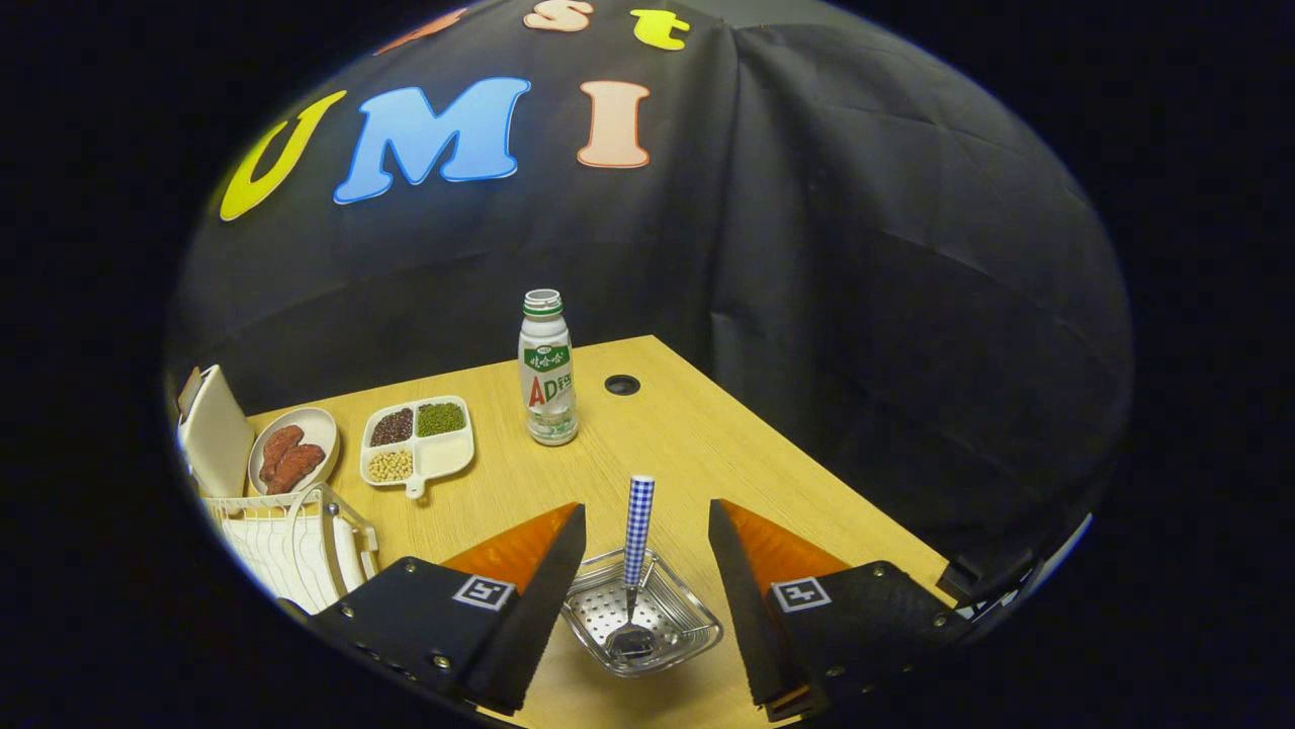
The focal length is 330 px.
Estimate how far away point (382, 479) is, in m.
0.253
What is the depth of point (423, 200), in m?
0.396
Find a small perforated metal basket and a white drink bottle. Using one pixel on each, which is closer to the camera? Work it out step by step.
Small perforated metal basket: pixel (688, 618), depth ~ 18.5 cm
White drink bottle: pixel (546, 370), depth ~ 31.0 cm
Comparison: 18.5 < 31.0
Closer to the camera: small perforated metal basket
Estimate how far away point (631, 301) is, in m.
0.773
